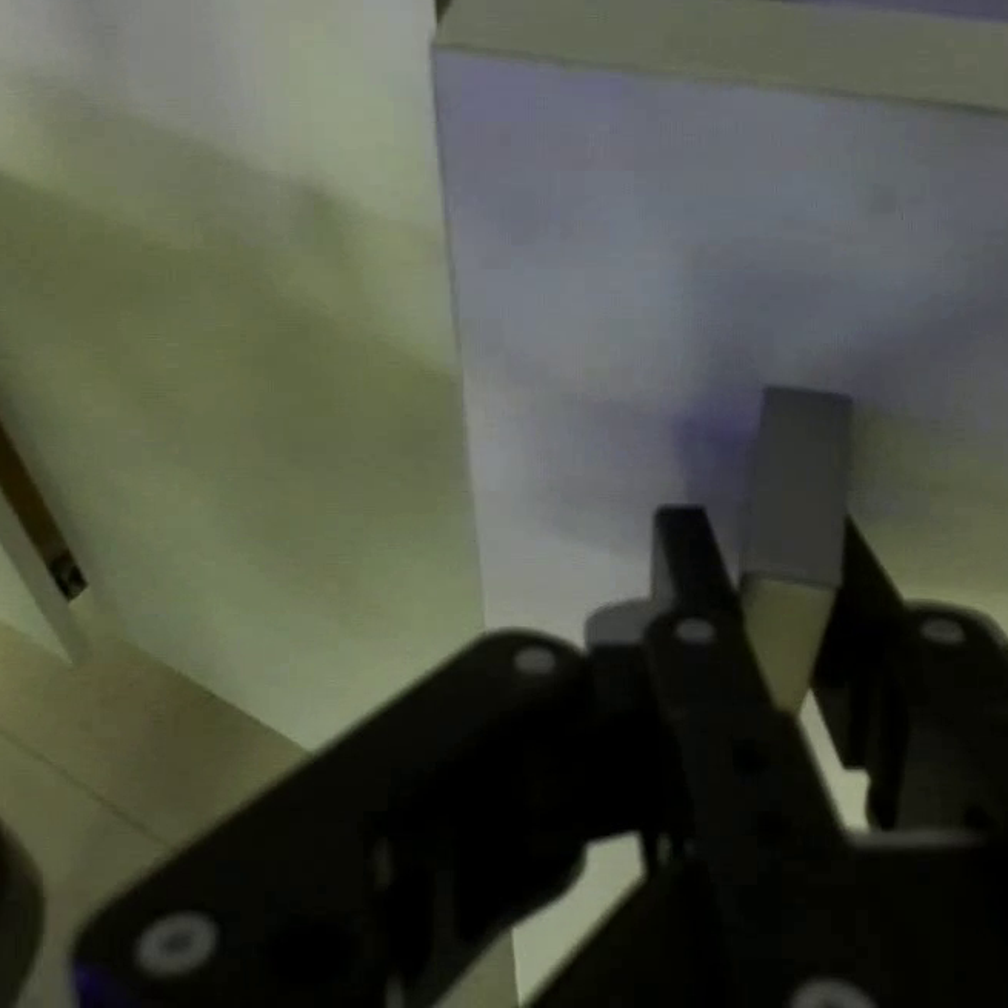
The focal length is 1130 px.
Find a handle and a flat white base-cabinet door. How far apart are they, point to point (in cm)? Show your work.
Handle: at (801, 477), depth: about 14.9 cm
Flat white base-cabinet door: at (984, 285), depth: about 14.3 cm
Difference across the image: about 3.3 cm
Depth difference = 14.9 - 14.3 = 0.6 cm
Distance = sqrt(difference across the image^2 + depth difference^2) = sqrt(3.3^2 + 0.6^2) = 3.4 cm
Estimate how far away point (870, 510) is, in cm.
17.2
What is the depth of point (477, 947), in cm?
11.2
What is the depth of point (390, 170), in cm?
36.5
